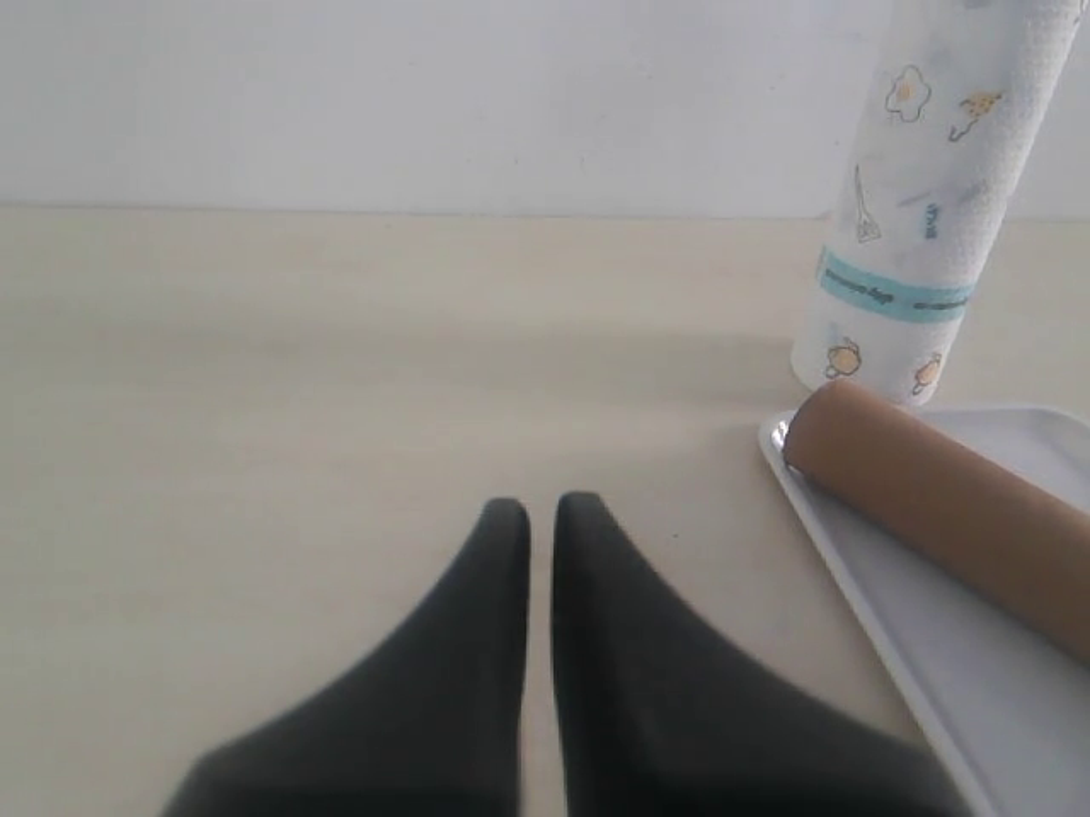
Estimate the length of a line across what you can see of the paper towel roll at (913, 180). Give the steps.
Actual size: about 7.8 cm
Endpoints: (851, 156), (1002, 214)
Size in the image = sqrt((1002 - 851)^2 + (214 - 156)^2) = 162 px
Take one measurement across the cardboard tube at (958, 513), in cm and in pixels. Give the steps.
Actual size: about 4.6 cm
Endpoints: (930, 557), (992, 463)
Size in the image = sqrt((992 - 930)^2 + (557 - 463)^2) = 113 px
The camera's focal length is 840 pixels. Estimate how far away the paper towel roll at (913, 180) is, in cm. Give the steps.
Distance from the camera = focal length * actual size / size in the image = 840 * 7.8 / 162 = 40.4 cm
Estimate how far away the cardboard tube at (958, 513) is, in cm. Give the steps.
Distance from the camera = focal length * actual size / size in the image = 840 * 4.6 / 113 = 34.2 cm
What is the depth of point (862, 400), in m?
0.385
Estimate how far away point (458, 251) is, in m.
0.611
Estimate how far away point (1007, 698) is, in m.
0.306
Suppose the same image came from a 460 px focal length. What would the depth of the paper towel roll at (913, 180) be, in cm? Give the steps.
Distance from the camera = focal length * actual size / size in the image = 460 * 7.8 / 162 = 22.1 cm
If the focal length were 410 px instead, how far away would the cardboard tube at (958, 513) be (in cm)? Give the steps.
Distance from the camera = focal length * actual size / size in the image = 410 * 4.6 / 113 = 16.7 cm
